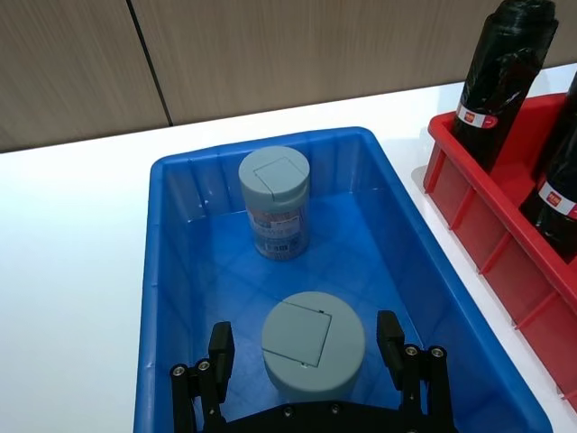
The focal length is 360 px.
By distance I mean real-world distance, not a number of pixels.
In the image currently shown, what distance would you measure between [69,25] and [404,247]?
350 millimetres

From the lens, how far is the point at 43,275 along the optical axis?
0.287m

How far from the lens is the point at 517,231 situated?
0.220 m

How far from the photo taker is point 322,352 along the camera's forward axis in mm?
156

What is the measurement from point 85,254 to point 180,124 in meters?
0.192

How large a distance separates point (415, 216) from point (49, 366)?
10.38 inches

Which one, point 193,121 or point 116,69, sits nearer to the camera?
point 116,69

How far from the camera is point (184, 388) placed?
147 millimetres

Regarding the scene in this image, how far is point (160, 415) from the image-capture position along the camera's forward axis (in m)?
0.154

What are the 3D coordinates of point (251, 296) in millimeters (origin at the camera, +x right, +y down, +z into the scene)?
(-28, 62, 262)

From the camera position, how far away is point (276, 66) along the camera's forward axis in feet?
1.315

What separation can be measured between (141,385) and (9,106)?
1.157 feet

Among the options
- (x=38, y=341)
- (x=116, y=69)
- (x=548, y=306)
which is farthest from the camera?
(x=116, y=69)

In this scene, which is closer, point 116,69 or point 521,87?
point 521,87

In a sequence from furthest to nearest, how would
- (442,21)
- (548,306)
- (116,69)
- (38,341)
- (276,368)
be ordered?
1. (442,21)
2. (116,69)
3. (38,341)
4. (548,306)
5. (276,368)

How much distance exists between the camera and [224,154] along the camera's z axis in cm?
27.1

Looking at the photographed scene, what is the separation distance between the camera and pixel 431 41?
423 mm

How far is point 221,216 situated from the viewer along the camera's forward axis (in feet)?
1.019

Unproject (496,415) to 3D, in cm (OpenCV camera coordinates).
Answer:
(9.6, 9.5, 16.4)

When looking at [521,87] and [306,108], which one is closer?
[521,87]

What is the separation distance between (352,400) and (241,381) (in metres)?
0.070

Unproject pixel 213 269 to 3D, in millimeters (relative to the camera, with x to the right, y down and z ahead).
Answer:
(-60, 45, 279)

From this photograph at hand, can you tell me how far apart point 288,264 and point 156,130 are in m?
0.250
